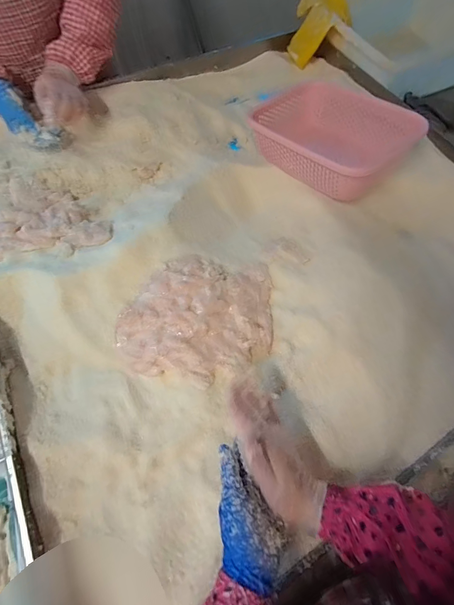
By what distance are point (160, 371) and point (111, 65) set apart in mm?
1465

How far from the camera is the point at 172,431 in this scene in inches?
19.83

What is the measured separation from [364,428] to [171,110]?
0.806 meters

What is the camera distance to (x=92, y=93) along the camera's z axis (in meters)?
0.804

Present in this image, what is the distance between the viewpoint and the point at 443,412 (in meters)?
0.492

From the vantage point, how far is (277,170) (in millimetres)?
705

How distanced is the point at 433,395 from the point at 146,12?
1805 millimetres

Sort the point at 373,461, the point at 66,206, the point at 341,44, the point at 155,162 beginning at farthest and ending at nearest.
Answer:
the point at 341,44
the point at 155,162
the point at 66,206
the point at 373,461

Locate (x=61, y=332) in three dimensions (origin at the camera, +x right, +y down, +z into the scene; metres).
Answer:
(-0.269, 0.046, 0.554)

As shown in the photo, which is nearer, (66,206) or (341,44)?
(66,206)

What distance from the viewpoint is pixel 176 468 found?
48.7 cm

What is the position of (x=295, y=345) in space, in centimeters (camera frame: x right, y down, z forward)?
(11.6, 6.9, 54.9)

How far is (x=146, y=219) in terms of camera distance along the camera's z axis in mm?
618

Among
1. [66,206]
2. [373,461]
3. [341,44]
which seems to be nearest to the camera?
[373,461]

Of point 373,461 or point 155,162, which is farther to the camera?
point 155,162

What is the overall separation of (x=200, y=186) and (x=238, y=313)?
11.67 inches

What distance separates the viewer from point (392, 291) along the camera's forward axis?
0.553 meters

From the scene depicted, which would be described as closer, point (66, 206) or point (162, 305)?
point (162, 305)

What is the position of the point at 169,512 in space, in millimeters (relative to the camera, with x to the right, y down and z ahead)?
(-74, 274, 464)

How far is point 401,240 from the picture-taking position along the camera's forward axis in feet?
2.174

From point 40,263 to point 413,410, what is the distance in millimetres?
651

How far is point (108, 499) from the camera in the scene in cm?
47.9

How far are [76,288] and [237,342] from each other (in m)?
0.283
